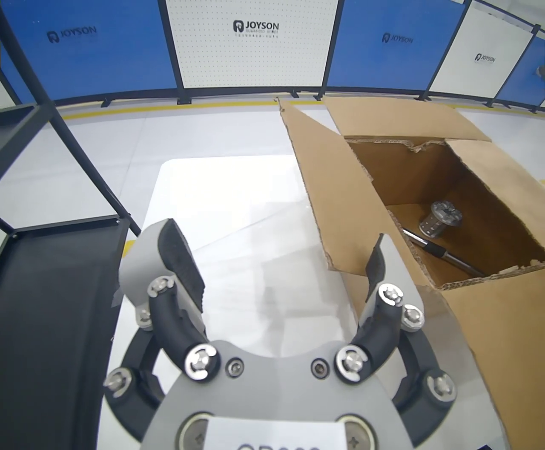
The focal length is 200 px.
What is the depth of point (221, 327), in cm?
27.8
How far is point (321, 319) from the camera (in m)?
0.294
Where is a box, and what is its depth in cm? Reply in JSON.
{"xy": [398, 157], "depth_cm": 33.7}
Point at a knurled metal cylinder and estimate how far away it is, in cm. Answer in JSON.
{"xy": [443, 214], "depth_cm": 35.1}
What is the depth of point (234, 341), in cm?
26.9
